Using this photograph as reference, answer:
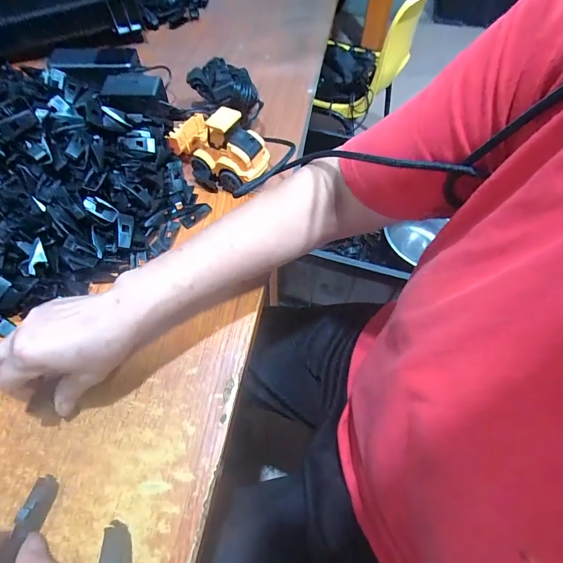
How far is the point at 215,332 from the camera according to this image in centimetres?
37.9

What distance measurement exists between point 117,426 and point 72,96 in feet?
1.346

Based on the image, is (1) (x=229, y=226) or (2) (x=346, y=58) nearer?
(1) (x=229, y=226)

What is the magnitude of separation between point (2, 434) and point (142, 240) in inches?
9.29

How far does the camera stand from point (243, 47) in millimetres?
662

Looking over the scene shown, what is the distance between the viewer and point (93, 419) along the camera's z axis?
33.3 cm

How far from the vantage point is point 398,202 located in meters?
0.286

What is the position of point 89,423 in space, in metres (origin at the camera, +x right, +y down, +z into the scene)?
(-0.183, 0.136, 0.331)

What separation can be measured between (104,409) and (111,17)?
2.258 feet

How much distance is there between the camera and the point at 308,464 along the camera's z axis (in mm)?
426

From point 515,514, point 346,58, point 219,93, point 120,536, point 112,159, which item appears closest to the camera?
point 515,514

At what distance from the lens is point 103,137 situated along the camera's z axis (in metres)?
0.434

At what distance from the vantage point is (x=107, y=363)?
29.7cm

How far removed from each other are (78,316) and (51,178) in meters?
0.206

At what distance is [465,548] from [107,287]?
1.314 ft

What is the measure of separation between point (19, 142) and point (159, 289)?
266 millimetres

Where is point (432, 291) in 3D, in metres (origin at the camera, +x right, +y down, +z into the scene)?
(0.110, 0.008, 0.259)

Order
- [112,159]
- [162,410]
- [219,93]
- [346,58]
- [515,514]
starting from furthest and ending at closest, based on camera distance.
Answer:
[346,58], [219,93], [112,159], [162,410], [515,514]

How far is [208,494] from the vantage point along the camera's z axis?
0.302m

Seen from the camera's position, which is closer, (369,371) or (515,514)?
(515,514)

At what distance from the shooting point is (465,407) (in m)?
0.219

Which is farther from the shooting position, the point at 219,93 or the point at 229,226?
the point at 219,93

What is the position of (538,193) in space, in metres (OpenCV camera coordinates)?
(0.137, -0.047, 0.193)
